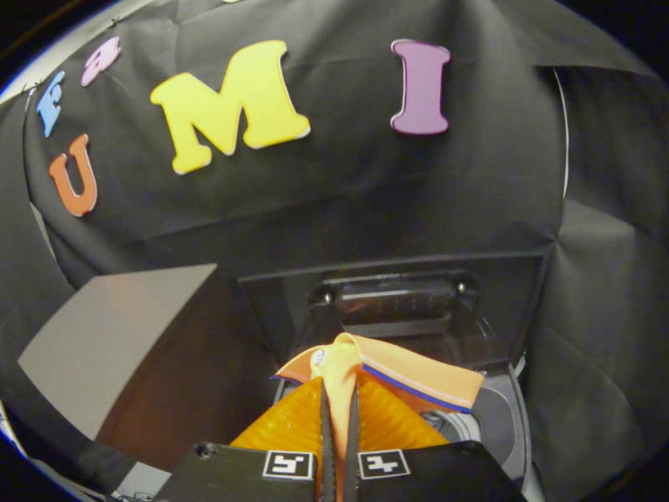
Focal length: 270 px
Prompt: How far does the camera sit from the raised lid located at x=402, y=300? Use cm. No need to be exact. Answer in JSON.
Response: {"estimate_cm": 27}

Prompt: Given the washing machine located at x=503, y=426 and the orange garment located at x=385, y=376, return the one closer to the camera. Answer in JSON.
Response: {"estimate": "orange garment"}

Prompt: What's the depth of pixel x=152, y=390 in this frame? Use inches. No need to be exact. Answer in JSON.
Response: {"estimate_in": 7}

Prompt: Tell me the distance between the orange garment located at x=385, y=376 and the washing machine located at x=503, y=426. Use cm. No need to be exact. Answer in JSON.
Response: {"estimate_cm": 31}

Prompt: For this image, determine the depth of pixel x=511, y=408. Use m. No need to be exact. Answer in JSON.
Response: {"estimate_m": 0.25}

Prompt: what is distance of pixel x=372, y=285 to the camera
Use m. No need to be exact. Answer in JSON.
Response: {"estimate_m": 0.28}

